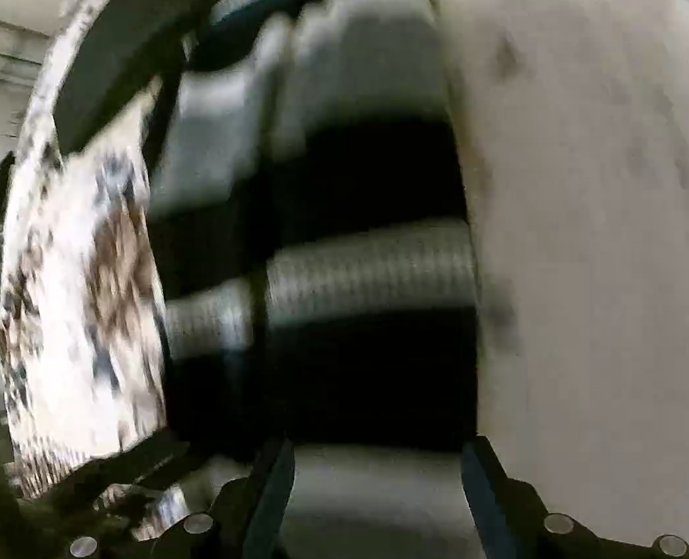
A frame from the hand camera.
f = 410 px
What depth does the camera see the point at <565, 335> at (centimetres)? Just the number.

17.3

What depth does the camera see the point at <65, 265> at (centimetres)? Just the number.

44.6

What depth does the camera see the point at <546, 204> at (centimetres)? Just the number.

18.8

